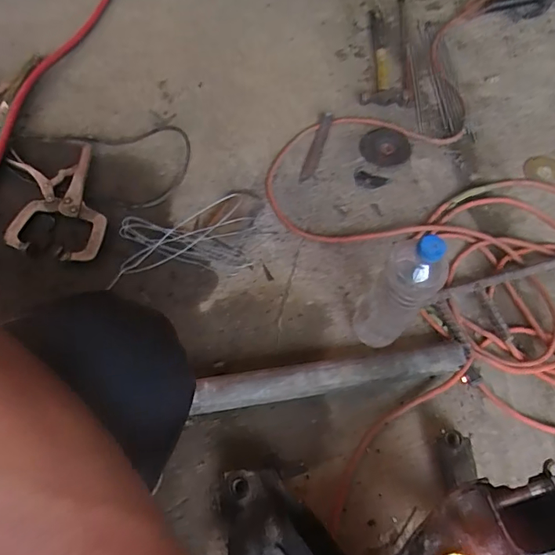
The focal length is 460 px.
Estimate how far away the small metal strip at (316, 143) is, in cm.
93.0
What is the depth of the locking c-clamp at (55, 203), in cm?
79.6
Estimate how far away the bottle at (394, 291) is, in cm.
64.1
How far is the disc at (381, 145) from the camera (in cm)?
93.6
